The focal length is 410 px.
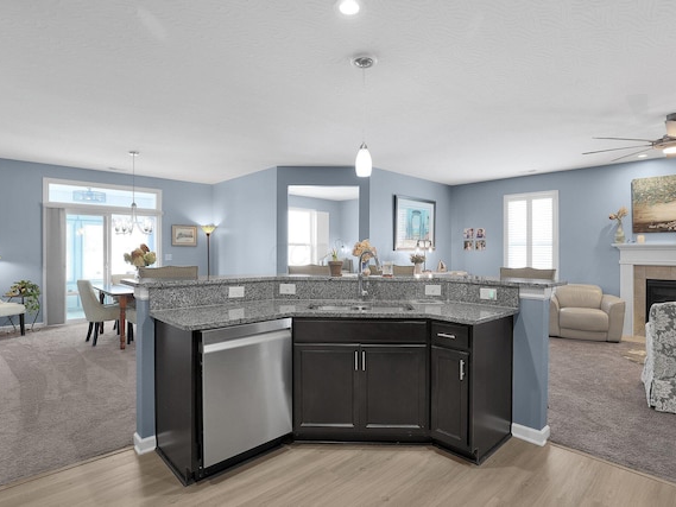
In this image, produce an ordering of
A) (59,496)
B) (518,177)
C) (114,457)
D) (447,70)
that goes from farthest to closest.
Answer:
(518,177) > (447,70) > (114,457) > (59,496)

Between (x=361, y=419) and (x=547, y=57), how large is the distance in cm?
276

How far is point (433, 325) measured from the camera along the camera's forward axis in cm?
265

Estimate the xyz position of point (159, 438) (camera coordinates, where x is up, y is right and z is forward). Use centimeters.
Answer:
(-118, -113, 264)

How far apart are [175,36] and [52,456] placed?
8.97 ft

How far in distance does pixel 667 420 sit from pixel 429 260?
5.00 m

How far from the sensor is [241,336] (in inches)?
95.3

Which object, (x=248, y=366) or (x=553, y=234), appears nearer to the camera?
(x=248, y=366)

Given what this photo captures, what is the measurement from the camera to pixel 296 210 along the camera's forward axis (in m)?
9.20

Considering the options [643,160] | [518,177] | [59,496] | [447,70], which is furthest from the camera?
[518,177]

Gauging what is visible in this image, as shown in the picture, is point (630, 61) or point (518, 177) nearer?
point (630, 61)

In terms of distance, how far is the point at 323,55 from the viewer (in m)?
2.85

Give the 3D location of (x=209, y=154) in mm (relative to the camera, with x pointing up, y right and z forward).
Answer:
(1410, -1835, 5927)

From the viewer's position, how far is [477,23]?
2.43 meters

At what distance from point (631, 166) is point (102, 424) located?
7.25m

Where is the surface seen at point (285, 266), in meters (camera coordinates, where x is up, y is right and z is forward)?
(-0.21, -0.84, 6.66)

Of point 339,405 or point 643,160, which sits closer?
point 339,405

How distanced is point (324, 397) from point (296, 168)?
467 centimetres

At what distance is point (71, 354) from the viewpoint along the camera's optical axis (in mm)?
4984

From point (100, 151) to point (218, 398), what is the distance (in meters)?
4.82

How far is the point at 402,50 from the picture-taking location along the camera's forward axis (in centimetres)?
276

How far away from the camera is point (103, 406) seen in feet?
11.1

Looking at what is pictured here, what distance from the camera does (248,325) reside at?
8.05ft
